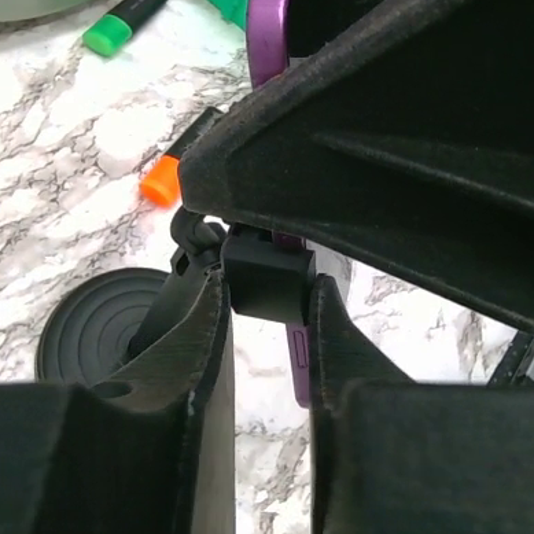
In this shot, the vertical image direction of the orange highlighter at column 158, row 186 with respect to the green highlighter at column 125, row 19 is down.
From the jaws, the green highlighter at column 125, row 19 is off to the left as seen in the photo.
Increasing the gripper's distance from the orange highlighter at column 158, row 186 requires a lateral move to the right.
